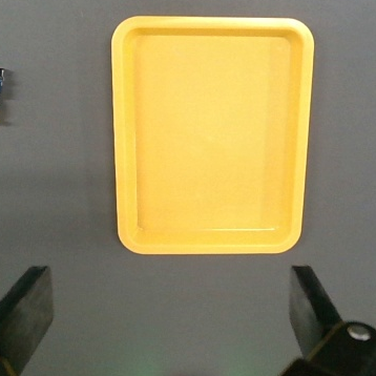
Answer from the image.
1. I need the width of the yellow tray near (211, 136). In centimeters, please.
Just about 26.5 cm.
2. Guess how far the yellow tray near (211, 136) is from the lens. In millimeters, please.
About 581 mm from the camera.
